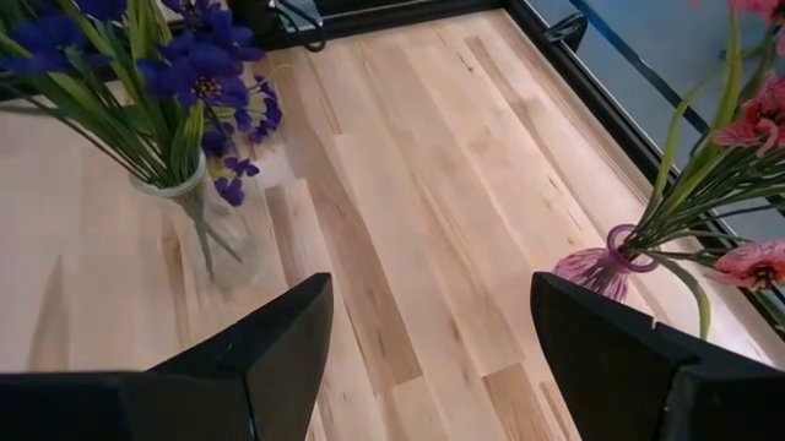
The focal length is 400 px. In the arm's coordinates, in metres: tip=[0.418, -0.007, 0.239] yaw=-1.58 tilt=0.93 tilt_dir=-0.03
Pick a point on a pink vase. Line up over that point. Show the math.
Pink vase: at (595, 267)
Going straight down, the gripper lands at: (405, 409)
Error right in the picture ≈ 0.146 m
Error up in the picture ≈ 0.092 m
Picture right, in the arm's axes = (cos(yaw), sin(yaw)) = (cos(-1.58), sin(-1.58)) = (-0.009, -1.000)
Picture up, in the arm's axes = (-sin(yaw), cos(yaw)) = (1.000, -0.009)
Move = error right · picture right + error up · picture up = 0.146 · (-0.009, -1.000) + 0.092 · (1.000, -0.009) = (0.091, -0.147) m
Goal = tip + move = (0.418, -0.007) + (0.091, -0.147) = (0.509, -0.154) m
Length of the move = √(0.091² + (-0.147)²) = 0.173 m
Lined up to begin with (within 0.02 m)? 0.173 ≥ 0.02, so no
